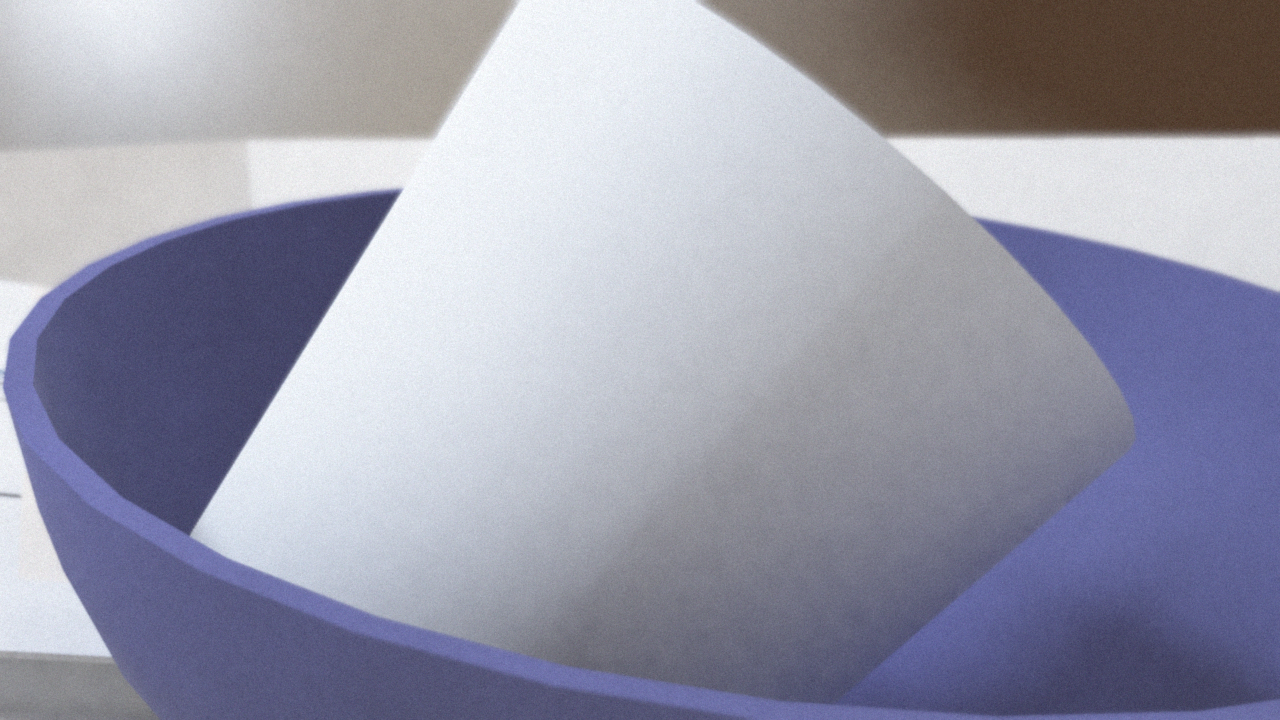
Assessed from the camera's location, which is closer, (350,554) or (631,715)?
(631,715)

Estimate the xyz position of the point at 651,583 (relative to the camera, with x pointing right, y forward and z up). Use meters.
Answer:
(0.001, 0.139, -0.021)

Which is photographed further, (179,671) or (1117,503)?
(1117,503)

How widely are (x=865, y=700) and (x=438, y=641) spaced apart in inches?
5.31

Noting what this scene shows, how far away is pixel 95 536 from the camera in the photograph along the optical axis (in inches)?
5.21

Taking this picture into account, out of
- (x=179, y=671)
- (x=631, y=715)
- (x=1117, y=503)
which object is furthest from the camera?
(x=1117, y=503)

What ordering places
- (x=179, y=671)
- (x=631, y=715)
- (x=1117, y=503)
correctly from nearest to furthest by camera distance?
(x=631, y=715), (x=179, y=671), (x=1117, y=503)

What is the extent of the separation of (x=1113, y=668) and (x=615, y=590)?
12.0cm

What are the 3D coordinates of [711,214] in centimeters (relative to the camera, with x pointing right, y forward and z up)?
(0.7, 13.6, 1.3)

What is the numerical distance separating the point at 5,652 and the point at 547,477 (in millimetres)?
94

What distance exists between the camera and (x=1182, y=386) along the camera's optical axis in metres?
0.25

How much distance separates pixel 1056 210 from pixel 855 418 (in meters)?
0.21

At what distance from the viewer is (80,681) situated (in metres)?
0.20

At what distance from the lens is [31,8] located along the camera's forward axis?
3342 millimetres

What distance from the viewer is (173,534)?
4.96 inches

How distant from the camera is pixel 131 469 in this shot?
19.6 centimetres

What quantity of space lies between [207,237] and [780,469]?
0.12 metres

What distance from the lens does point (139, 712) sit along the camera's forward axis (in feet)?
0.66

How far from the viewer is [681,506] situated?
0.453 ft

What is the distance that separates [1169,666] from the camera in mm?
223

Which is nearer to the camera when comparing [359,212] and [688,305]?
[688,305]

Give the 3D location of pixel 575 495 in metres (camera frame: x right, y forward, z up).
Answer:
(-0.006, 0.138, -0.013)
